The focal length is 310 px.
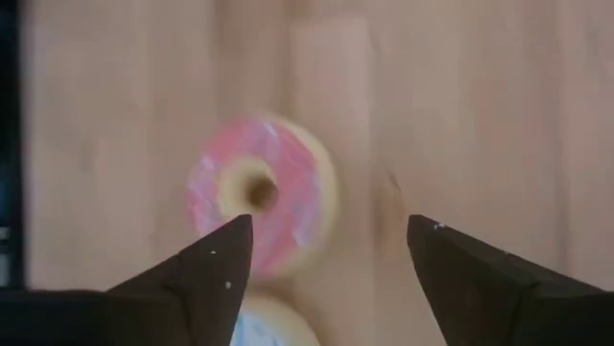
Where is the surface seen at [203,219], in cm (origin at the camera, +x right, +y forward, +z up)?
(-5.0, 15.5, -2.1)

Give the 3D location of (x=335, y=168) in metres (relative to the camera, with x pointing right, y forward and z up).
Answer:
(0.017, 0.171, 0.004)

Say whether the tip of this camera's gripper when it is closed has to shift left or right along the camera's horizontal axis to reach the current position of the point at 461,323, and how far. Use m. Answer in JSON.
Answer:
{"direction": "right", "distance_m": 0.029}

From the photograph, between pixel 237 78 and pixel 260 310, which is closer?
pixel 260 310

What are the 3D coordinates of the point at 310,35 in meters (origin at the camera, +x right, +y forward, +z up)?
(0.003, 0.176, 0.079)

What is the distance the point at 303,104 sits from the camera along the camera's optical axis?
176 mm

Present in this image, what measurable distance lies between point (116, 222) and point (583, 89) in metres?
0.270

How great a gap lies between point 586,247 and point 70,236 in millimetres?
298

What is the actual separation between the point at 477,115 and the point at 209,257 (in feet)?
0.477

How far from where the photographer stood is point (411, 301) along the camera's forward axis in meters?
0.161

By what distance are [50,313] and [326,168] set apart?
12.3cm

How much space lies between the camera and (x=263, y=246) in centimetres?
14.8

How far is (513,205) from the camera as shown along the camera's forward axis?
0.151m

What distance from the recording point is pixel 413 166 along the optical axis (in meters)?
0.162

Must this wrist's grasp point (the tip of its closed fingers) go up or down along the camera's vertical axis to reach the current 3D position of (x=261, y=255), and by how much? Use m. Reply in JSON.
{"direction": "down", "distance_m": 0.019}

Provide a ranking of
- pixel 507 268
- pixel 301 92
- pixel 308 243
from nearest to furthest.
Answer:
pixel 507 268, pixel 308 243, pixel 301 92

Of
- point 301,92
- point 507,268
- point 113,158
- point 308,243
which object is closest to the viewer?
point 507,268

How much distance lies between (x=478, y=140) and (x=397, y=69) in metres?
0.055

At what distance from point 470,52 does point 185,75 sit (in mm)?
162

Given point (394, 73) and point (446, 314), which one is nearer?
point (446, 314)

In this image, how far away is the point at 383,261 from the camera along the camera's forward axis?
16.4cm

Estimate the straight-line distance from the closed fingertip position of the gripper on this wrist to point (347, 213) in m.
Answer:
0.061

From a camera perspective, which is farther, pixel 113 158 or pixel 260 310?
pixel 113 158

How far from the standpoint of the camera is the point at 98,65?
0.209 metres

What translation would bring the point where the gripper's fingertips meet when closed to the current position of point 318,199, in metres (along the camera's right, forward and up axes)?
(-0.004, 0.036, 0.008)

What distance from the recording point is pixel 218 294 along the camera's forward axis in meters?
0.073

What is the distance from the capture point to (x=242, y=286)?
0.093m
